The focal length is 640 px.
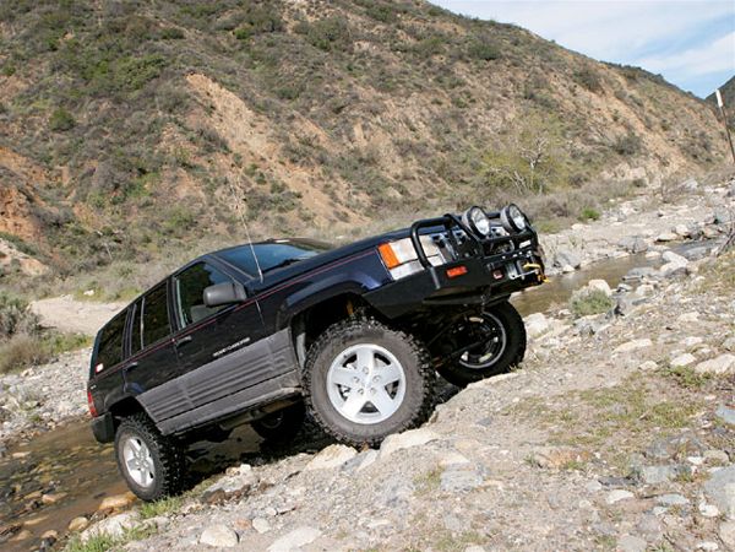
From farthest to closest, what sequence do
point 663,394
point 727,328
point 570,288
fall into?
point 570,288 > point 727,328 > point 663,394

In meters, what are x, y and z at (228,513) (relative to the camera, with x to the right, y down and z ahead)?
(-0.93, 1.59, 4.27)

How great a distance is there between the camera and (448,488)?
331 cm

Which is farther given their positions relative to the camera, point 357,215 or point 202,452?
point 357,215

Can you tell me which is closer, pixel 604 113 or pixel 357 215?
pixel 357 215

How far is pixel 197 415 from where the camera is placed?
16.9 ft

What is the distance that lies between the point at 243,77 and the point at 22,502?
4361 centimetres

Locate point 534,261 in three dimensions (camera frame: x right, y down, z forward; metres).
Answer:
(1.32, -0.11, 5.05)

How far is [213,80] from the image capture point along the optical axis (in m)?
43.7

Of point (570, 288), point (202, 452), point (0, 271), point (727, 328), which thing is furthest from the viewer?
point (0, 271)

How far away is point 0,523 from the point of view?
6047 mm

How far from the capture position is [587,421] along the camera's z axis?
3.82 meters

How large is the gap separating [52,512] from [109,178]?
114ft

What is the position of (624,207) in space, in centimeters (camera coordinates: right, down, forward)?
(960, -254, 2386)

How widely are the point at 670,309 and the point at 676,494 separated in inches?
135

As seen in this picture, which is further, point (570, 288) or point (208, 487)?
point (570, 288)

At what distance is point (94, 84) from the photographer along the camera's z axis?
4444 centimetres

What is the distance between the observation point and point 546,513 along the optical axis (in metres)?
2.92

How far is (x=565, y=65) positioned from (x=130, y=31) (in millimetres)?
36551

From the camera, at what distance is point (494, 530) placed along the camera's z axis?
9.41ft

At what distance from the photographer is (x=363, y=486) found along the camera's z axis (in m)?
3.80

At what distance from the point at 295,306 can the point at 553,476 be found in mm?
2095

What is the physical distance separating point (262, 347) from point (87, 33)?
52.9 meters
